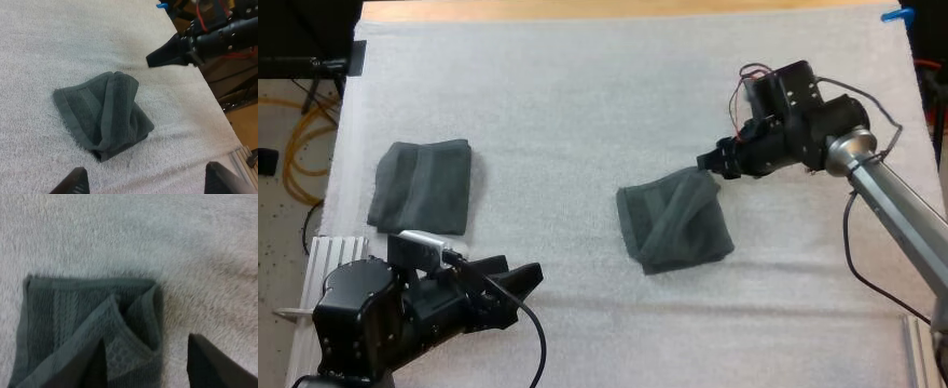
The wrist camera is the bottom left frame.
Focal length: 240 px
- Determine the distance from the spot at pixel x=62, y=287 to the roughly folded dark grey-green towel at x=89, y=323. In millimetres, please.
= 88
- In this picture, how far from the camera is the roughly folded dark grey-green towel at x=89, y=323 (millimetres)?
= 158
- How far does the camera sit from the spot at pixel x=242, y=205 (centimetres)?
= 19.6
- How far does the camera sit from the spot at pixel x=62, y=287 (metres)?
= 0.233
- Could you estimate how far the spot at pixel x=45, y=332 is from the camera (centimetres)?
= 20.2
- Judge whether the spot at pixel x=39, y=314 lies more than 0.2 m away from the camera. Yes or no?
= Yes.
